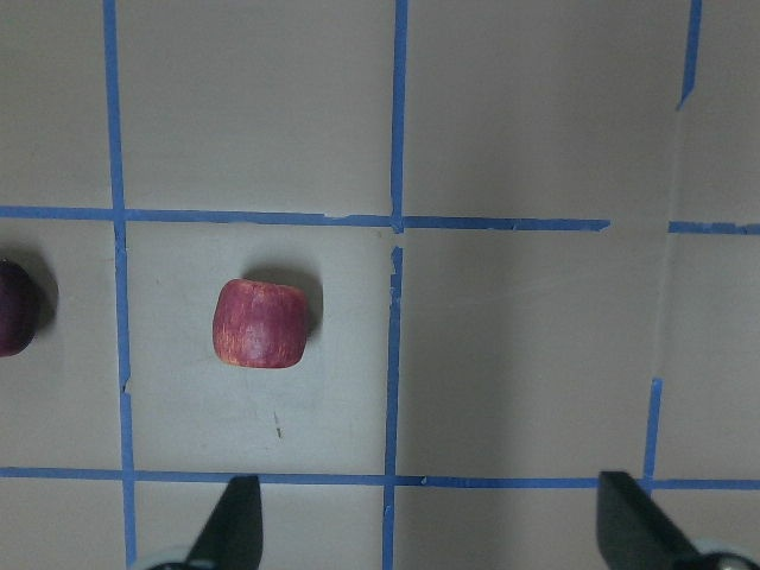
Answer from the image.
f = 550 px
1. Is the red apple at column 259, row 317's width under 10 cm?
yes
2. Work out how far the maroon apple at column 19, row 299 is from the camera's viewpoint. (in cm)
45.1
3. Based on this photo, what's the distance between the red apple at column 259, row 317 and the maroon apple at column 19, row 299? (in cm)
20.5
